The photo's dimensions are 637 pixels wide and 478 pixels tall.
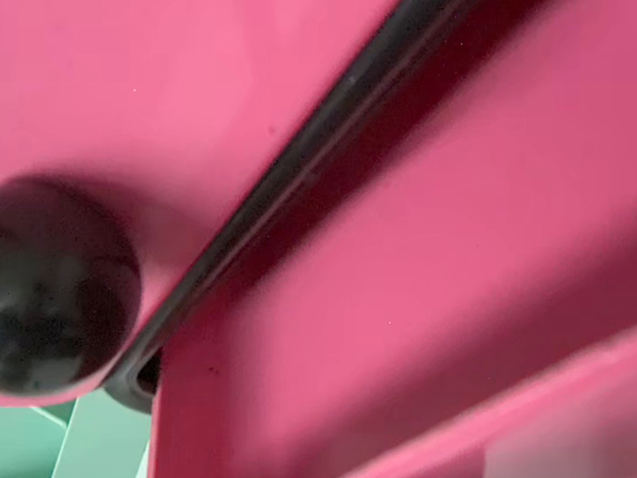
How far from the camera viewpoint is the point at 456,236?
0.367 feet

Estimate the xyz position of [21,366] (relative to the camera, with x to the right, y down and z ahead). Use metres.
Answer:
(-0.043, 0.018, 0.089)

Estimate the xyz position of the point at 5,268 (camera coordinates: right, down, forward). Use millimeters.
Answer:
(-44, 4, 87)

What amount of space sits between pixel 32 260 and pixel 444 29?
2.51 inches

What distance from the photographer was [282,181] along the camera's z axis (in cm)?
9.6

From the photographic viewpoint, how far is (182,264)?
112mm

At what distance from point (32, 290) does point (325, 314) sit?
0.225 feet

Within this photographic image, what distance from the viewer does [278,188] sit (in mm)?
98

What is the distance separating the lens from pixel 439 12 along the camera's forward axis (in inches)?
2.90

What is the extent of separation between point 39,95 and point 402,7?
0.048m

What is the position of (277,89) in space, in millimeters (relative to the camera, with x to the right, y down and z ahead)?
(-5, -19, 81)

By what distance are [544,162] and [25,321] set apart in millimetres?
85

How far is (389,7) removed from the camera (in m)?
0.072

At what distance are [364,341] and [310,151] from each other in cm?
5.0

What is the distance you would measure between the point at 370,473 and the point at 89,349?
4.8 centimetres

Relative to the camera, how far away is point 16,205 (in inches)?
3.53

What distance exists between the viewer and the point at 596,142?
0.093 metres

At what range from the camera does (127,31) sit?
0.242ft
